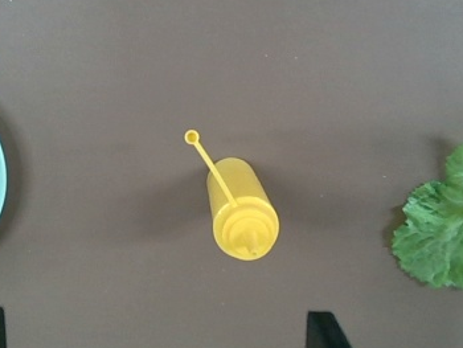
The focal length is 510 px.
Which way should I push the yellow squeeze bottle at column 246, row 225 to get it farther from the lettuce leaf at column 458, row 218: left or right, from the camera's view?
left

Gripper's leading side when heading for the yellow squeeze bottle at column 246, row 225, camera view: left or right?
right

